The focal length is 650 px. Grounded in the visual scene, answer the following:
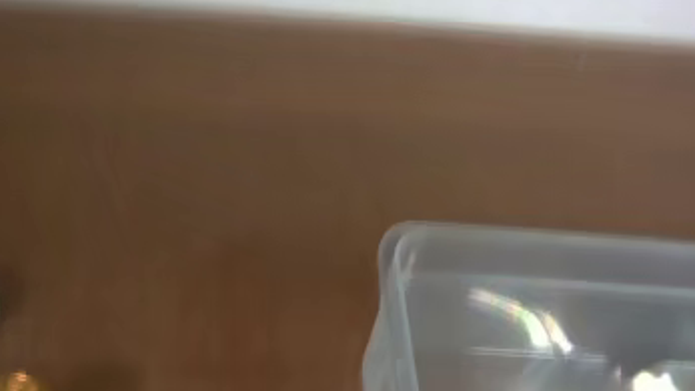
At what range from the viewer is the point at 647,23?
0.72m

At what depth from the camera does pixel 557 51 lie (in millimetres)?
679

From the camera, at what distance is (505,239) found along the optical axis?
1.084 ft

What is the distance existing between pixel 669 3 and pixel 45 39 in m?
0.60

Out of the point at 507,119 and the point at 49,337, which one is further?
the point at 507,119

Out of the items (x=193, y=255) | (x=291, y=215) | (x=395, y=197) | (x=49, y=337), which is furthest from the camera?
(x=395, y=197)

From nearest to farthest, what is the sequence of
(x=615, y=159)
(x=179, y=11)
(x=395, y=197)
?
(x=395, y=197) → (x=615, y=159) → (x=179, y=11)

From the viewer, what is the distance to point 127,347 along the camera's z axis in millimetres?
351

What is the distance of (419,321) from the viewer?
0.37 meters

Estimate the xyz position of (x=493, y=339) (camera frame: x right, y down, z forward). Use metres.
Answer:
(0.086, 0.087, 0.395)

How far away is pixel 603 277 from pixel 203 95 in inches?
12.89

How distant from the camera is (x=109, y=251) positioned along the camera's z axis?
0.40 metres

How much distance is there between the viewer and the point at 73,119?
477 mm

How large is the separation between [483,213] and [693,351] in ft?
0.52

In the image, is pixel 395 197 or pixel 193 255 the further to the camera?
pixel 395 197

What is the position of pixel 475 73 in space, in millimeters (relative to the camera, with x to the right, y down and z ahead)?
(114, -109, 622)

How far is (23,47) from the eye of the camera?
52.8 centimetres

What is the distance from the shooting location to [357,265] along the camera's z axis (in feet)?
1.41

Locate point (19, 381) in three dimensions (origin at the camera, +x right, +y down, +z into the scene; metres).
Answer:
(-0.147, 0.083, 0.270)

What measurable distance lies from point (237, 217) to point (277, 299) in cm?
7.2

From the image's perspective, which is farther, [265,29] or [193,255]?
[265,29]

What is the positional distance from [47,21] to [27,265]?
0.28 m

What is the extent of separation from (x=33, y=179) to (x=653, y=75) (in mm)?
573
